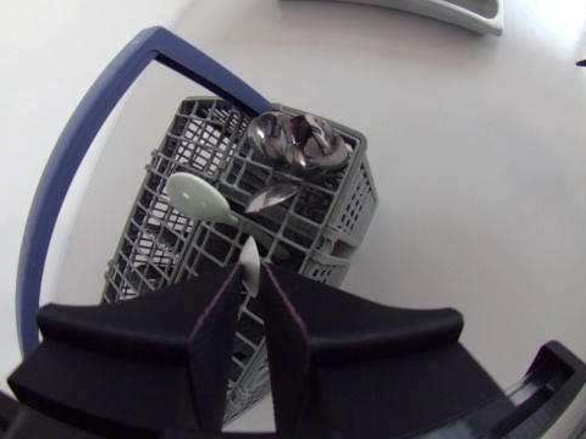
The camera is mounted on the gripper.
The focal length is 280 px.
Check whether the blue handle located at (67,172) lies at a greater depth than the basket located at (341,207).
no

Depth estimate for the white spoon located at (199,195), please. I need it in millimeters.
121 millimeters

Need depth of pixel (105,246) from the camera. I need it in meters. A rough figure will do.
0.39 meters

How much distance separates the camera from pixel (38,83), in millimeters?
282 millimeters

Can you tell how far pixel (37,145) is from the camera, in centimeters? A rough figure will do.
33 centimeters

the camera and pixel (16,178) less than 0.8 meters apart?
yes

